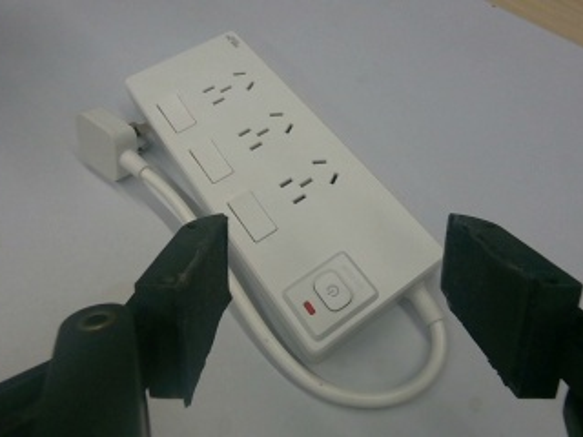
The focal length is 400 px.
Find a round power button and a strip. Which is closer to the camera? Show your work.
Round power button: pixel (330, 294), depth ≈ 18.6 cm
Strip: pixel (279, 195), depth ≈ 21.4 cm
Compare the depths: 18.6 < 21.4
Closer: round power button
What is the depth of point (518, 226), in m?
0.230
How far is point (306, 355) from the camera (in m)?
0.184
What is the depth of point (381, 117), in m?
0.269
